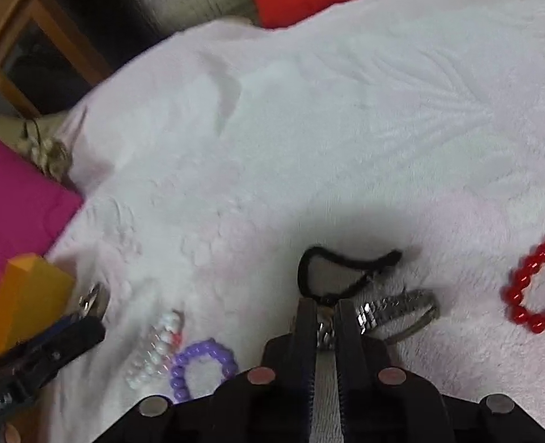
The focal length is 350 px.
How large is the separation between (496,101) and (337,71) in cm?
17.6

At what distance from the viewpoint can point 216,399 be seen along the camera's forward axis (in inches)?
2.90

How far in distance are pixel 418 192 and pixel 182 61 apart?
0.473m

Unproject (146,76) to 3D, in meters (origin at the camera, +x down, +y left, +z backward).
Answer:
(-0.256, 0.234, -0.564)

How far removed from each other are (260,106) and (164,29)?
2.575ft

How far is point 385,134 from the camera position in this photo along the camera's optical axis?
24.0cm

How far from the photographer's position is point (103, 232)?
0.398m

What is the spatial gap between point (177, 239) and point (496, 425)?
287mm

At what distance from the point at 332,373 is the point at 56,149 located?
0.675 m

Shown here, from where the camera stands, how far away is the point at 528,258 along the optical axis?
13.5cm

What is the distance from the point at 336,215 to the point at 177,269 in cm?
14.5

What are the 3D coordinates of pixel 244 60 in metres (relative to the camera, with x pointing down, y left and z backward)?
(-0.238, 0.047, -0.482)

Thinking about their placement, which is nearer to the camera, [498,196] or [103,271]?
[498,196]

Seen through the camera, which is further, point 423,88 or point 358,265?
point 423,88

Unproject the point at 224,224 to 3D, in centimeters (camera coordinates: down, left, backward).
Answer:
(0.2, 3.8, -27.8)

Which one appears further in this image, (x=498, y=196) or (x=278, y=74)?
(x=278, y=74)

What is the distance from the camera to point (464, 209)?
0.172 meters

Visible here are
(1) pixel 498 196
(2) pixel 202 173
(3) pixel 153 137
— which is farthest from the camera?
(3) pixel 153 137

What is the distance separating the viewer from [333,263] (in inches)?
7.99

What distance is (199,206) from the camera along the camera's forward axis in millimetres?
316

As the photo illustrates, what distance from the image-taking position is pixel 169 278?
0.940 ft

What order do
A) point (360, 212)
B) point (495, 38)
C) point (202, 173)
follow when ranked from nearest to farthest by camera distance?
1. point (360, 212)
2. point (495, 38)
3. point (202, 173)

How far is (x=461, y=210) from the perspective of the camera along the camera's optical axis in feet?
0.563
